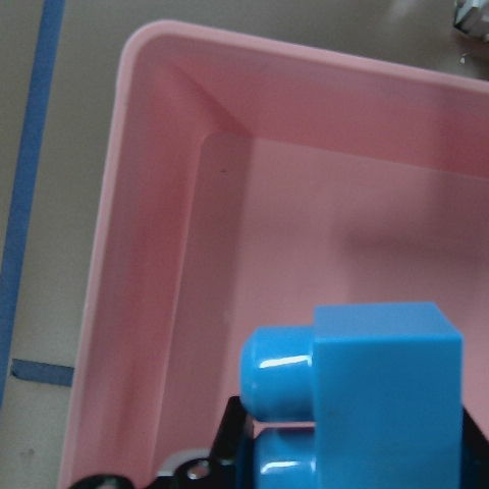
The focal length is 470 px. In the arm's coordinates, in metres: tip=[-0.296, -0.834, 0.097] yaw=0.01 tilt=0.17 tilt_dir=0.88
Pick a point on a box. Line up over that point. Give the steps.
Box: at (285, 178)
Where the gripper would land: (349, 415)
Gap right in the picture ≈ -0.016 m
Gap up in the picture ≈ 0.095 m
Picture right, in the arm's axes = (cos(yaw), sin(yaw)) = (cos(0.01), sin(0.01)) = (1.000, 0.010)
Picture up, in the arm's axes = (-sin(yaw), cos(yaw)) = (-0.010, 1.000)
Move = gap right × picture right + gap up × picture up = -0.016 × (1.000, 0.010) + 0.095 × (-0.010, 1.000) = (-0.017, 0.095) m
Target = tip + move = (-0.296, -0.834) + (-0.017, 0.095) = (-0.313, -0.739) m
Distance to move = √((-0.017)² + 0.095²) = 0.097 m
Lined up to begin with (within 0.02 m)? 0.097 ≥ 0.02, so no
